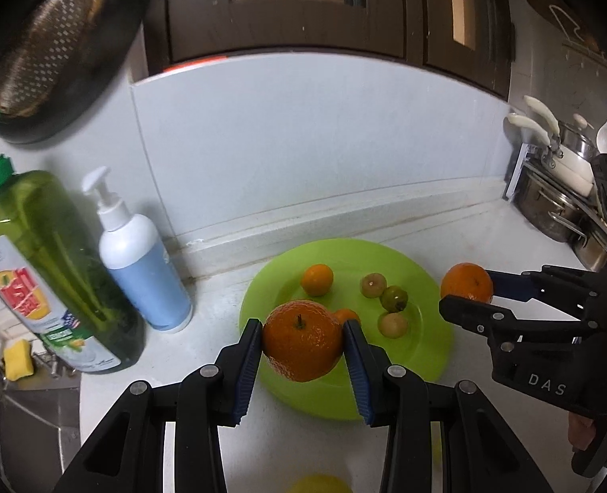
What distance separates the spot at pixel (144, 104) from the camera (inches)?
Around 6.6 in.
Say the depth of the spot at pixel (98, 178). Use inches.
Around 4.9 in.
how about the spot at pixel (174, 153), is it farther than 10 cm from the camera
Yes.
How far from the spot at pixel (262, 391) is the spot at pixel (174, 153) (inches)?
Around 9.7 in.
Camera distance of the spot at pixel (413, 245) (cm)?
Around 33.9 cm.
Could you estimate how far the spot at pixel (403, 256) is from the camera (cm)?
Around 29.0 cm.
